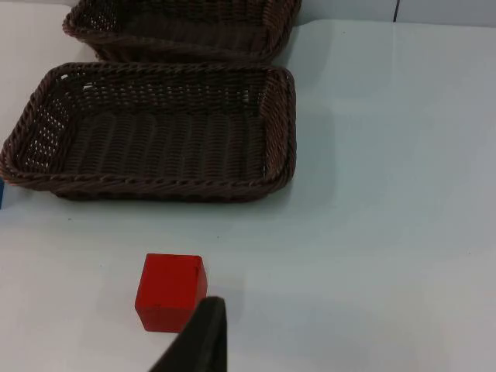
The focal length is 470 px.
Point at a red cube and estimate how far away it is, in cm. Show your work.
Pixel: (173, 283)
Edges: (169, 332), (173, 255)
Size in the image = √((173 - 169)² + (332 - 255)²) = 77 px
True size ≈ 6.6 cm
Depth = focal length · true size / size in the image = 470 · 6.6 / 77 = 40.3 cm
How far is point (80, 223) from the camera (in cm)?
49.2
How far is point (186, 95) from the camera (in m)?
0.566
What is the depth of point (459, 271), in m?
0.436
